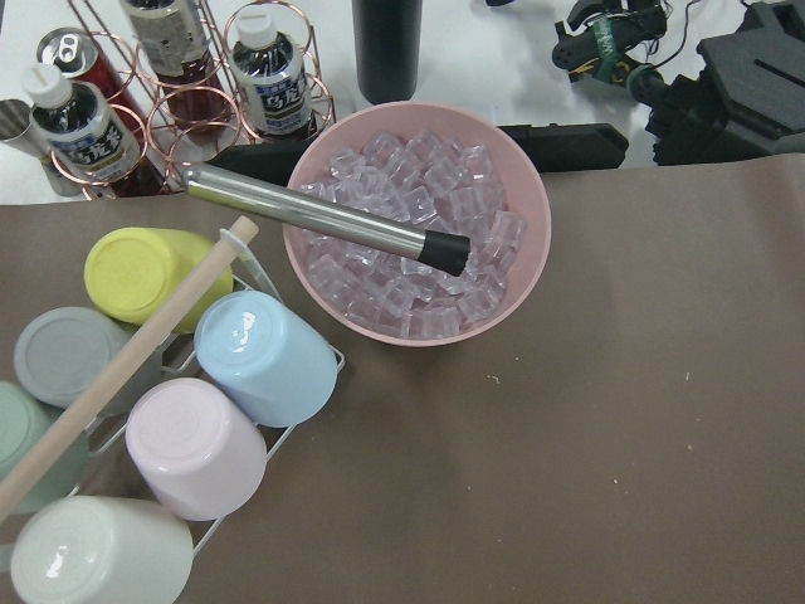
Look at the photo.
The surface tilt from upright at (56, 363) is 76°.
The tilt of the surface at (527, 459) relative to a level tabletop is 0°.
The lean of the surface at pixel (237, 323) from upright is 83°.
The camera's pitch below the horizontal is 73°.
